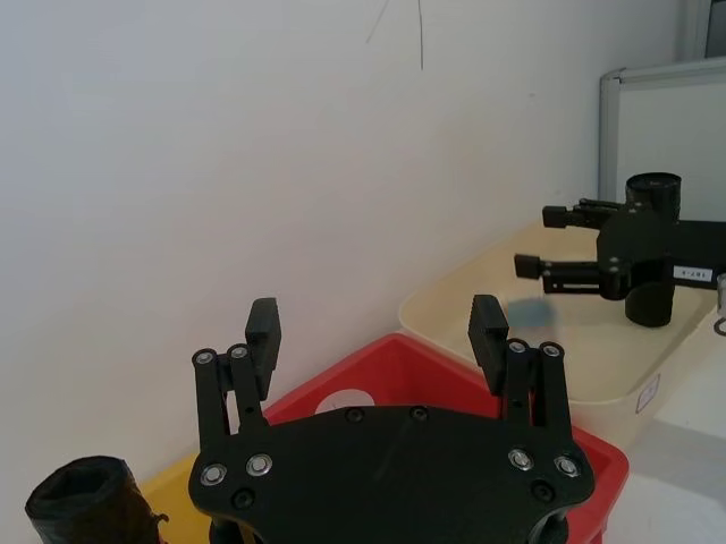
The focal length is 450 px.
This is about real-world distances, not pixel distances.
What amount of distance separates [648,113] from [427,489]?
0.802 metres

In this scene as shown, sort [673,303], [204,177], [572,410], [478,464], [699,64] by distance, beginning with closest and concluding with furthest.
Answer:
[478,464] < [572,410] < [204,177] < [673,303] < [699,64]

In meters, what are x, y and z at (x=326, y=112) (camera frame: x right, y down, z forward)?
(-0.037, -0.148, 0.432)

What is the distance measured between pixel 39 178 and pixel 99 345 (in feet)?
0.480

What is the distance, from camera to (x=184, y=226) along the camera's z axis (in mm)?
387

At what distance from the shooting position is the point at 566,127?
27.42 inches

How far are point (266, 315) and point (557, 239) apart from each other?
0.565m

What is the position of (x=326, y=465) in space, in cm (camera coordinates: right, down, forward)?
(-0.9, 4.8, 10.7)

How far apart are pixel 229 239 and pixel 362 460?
339 mm

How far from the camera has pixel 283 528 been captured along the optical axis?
9.4 cm

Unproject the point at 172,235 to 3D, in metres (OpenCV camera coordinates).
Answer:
(-0.166, -0.026, 0.385)

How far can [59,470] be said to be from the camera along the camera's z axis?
0.244 meters

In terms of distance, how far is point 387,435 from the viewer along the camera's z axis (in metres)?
0.114

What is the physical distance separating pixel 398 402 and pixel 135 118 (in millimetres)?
355

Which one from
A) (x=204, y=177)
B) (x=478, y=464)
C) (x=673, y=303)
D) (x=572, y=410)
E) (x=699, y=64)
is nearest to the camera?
(x=478, y=464)

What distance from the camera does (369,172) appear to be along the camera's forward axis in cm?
48.4

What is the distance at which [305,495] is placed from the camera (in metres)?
0.100

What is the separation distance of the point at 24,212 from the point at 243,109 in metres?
0.181

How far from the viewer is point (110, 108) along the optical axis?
0.324 meters

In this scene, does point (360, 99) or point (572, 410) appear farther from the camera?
point (360, 99)

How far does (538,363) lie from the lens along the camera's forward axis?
0.487 feet

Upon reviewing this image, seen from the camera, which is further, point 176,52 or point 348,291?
point 348,291

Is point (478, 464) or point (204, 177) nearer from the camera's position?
point (478, 464)
